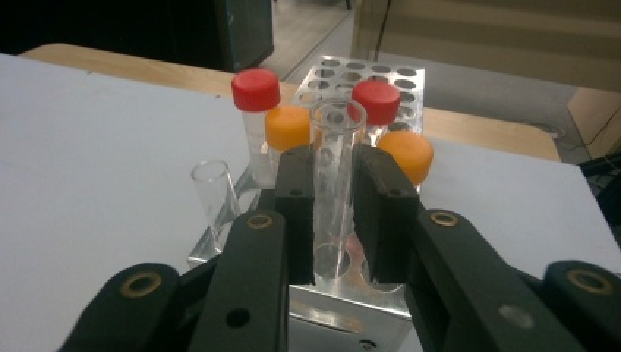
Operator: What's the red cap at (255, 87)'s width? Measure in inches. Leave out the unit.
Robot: 0.8
